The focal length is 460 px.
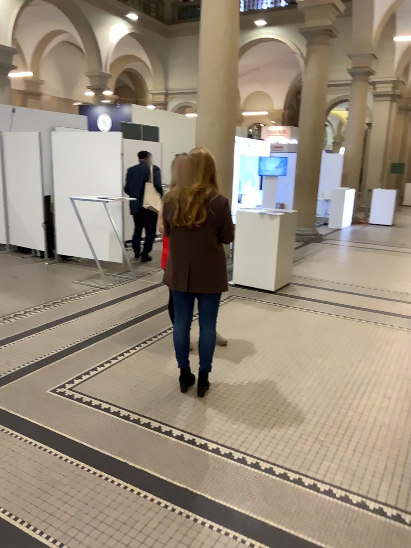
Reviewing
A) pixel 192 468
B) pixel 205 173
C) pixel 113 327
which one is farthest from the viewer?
pixel 113 327

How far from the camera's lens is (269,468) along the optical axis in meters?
2.42

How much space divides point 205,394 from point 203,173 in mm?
1486

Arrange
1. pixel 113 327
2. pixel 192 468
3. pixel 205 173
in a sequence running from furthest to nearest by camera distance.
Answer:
pixel 113 327, pixel 205 173, pixel 192 468

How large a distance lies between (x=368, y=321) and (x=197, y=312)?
2.50 meters

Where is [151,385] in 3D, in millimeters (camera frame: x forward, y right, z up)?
(3240, -387, -803)

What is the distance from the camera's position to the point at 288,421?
9.42 ft

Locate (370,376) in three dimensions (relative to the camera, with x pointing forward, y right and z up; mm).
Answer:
(3520, 1266, -806)

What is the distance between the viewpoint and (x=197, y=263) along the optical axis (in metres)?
2.91

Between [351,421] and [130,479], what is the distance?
4.69ft

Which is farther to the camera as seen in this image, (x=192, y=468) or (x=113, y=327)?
(x=113, y=327)

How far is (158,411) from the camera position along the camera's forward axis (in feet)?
9.57

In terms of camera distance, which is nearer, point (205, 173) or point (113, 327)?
point (205, 173)

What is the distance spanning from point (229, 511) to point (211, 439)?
1.88 feet

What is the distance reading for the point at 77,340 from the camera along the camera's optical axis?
401 cm

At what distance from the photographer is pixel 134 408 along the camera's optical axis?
293 cm

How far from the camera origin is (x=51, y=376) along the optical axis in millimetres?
3344

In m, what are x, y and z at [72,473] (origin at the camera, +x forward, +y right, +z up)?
(2.34, -0.68, -1.03)

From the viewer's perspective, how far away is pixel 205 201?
2.84m

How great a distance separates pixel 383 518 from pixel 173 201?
205 centimetres

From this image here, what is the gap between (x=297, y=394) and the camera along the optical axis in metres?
3.22

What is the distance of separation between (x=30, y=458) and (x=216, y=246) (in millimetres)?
1610
